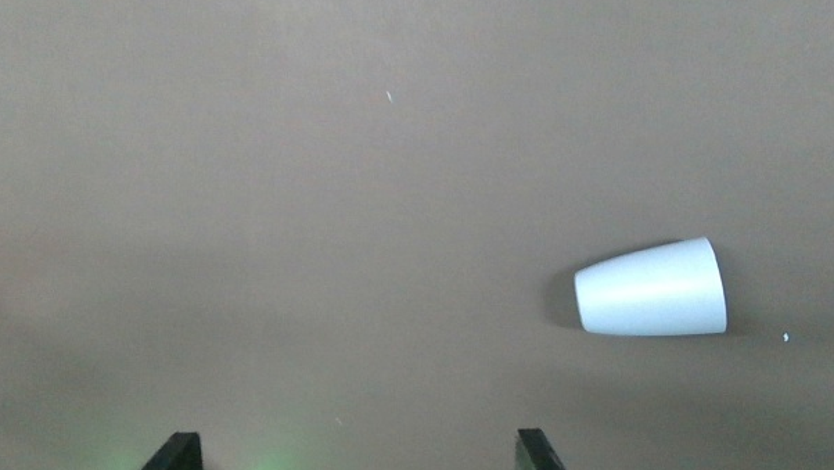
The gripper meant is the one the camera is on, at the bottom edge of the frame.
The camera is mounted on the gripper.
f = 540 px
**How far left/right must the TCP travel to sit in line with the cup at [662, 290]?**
21.8 cm right

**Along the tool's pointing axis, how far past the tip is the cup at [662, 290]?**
25.4 cm

